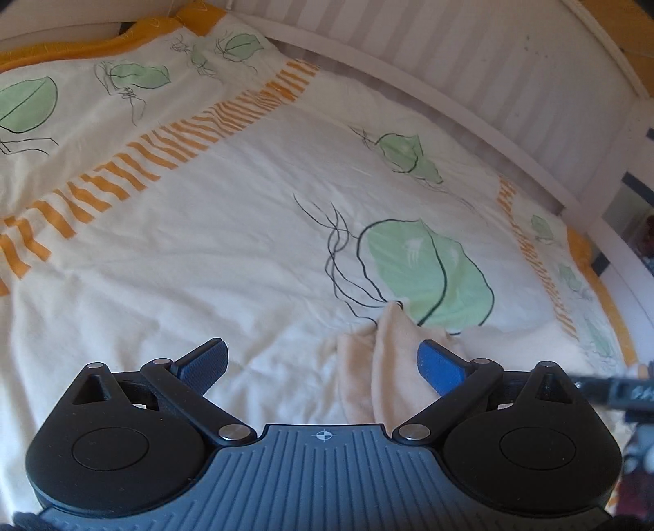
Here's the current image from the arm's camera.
- Give the depth of point [347, 404] relative to the camera. [mm]
- approx. 215 millimetres
- how far is point [444, 195] from point [539, 179] in real life
[mm]
- approx. 727 millimetres
- What depth does the camera see point [131, 481] at? [mm]
- approx. 39 millimetres
